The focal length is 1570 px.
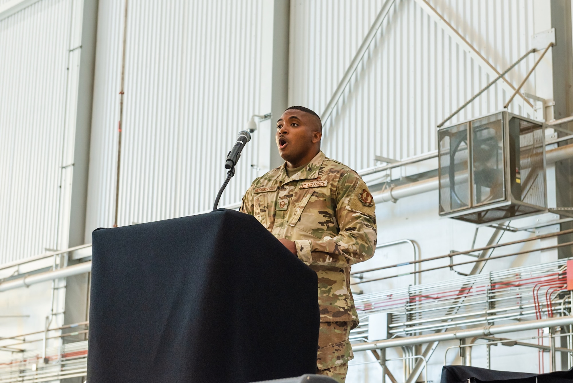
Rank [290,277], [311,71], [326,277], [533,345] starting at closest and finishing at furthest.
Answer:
[290,277], [326,277], [533,345], [311,71]

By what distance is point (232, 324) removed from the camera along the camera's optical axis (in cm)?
376

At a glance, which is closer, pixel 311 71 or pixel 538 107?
pixel 538 107

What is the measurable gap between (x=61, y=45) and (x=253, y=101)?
6.89m

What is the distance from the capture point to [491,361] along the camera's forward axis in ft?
43.4

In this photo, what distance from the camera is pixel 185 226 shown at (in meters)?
3.85

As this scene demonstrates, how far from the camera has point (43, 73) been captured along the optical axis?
80.3 ft

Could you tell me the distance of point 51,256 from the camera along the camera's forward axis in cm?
2270

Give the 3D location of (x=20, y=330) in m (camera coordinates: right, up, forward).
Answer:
(-4.00, -2.09, 23.58)

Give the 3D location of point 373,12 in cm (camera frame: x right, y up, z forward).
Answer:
(90, 186, 1633)

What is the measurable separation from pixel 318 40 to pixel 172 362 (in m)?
13.8

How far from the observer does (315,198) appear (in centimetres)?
540

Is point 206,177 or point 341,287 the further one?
point 206,177

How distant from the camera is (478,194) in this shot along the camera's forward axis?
12.0 meters

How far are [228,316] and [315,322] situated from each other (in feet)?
1.92

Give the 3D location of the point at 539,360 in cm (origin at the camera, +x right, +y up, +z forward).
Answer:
(200, -133, 1237)

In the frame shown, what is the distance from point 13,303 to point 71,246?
7.88 ft

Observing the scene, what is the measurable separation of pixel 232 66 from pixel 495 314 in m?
6.99

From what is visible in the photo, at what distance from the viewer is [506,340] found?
12.6 meters

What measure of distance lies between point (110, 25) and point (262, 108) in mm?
6418

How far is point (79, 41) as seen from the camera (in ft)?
77.0

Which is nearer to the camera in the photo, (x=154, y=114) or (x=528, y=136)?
(x=528, y=136)

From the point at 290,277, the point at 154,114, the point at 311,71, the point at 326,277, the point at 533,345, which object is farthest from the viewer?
the point at 154,114
